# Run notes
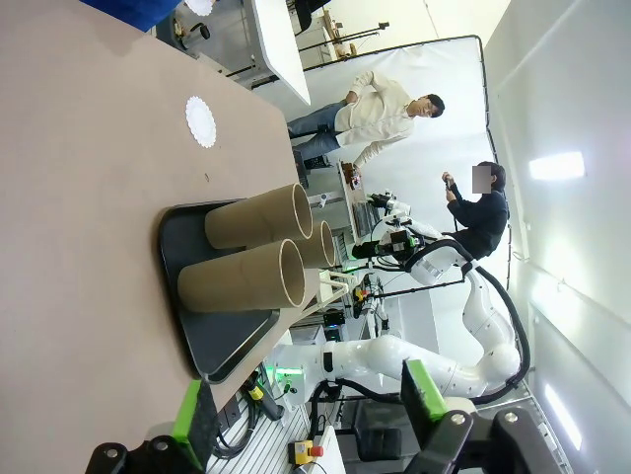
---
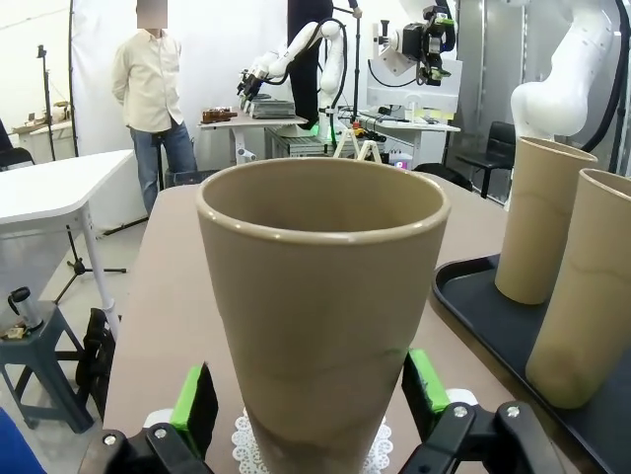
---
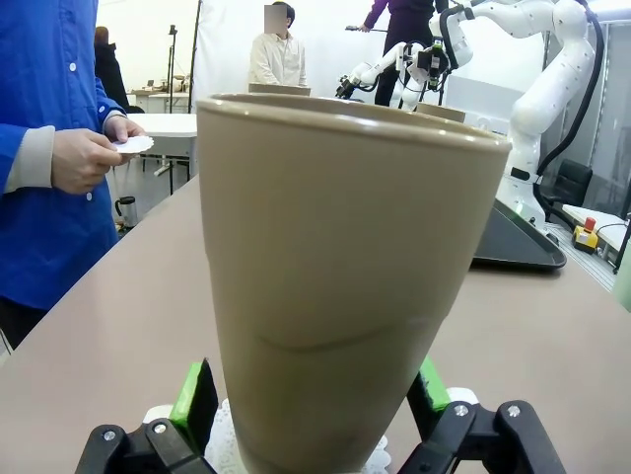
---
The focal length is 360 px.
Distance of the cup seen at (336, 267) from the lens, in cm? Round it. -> 7 cm.
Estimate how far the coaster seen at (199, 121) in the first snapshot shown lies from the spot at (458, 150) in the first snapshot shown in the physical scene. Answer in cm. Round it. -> 301 cm.
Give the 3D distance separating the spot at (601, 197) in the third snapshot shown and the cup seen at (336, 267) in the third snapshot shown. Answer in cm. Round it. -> 402 cm.
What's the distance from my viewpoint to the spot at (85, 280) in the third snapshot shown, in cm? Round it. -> 27 cm.
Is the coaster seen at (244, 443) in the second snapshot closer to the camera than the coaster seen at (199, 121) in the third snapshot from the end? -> Yep.
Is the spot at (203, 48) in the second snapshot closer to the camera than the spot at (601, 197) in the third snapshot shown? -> Yep.
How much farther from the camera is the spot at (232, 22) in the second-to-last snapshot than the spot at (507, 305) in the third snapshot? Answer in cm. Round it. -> 211 cm.
